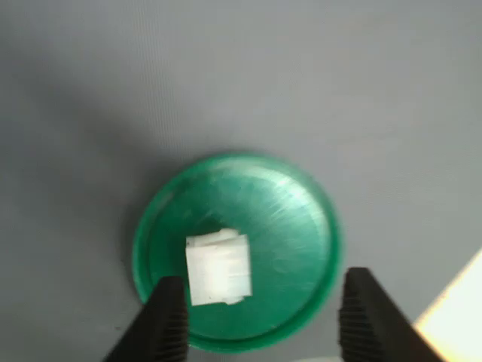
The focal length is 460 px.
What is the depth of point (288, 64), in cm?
17.1
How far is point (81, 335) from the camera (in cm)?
18.9
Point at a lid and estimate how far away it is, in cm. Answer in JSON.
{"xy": [290, 216], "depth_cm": 19.1}
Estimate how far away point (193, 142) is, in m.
0.175
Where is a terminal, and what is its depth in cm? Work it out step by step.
Pixel: (218, 267)
Endpoints: (216, 231), (221, 302)
Apparent size = sqrt((221 - 216)**2 + (302 - 231)**2) = 71 px
Physical size ~ 2.9 cm
Depth = focal length * physical size / apparent size = 460 * 2.9 / 71 = 18.8 cm
